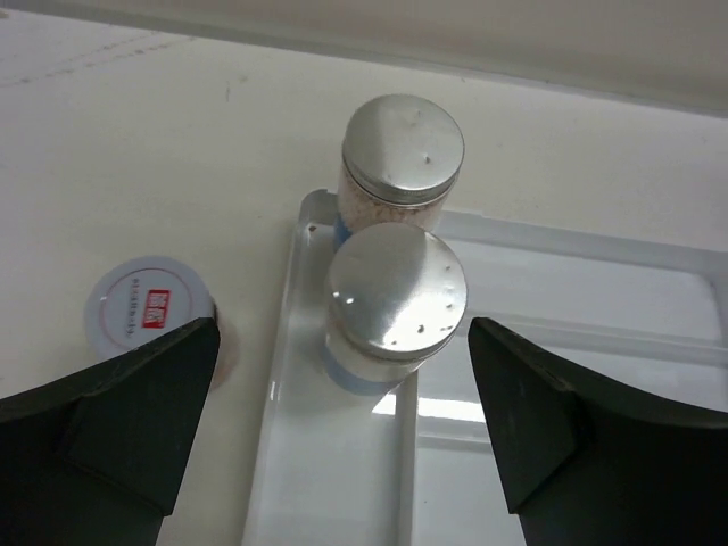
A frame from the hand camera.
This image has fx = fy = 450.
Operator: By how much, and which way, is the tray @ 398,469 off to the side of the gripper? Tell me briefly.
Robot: Just about 33 millimeters right.
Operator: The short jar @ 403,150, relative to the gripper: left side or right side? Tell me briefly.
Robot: Going by the photo, right.
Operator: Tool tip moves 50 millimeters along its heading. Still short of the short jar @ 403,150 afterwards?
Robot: yes
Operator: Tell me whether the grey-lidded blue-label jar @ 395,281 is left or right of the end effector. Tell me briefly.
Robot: Going by the photo, right.
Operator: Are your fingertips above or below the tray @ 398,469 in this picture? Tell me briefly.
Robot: In the picture, the fingertips are above the tray @ 398,469.
